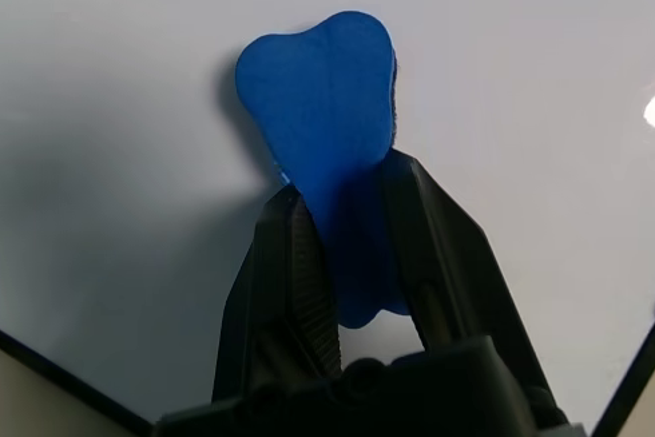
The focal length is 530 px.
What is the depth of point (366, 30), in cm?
13.1
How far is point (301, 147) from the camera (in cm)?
12.9
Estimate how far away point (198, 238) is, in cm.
16.1
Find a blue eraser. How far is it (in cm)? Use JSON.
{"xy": [322, 96], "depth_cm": 12.9}
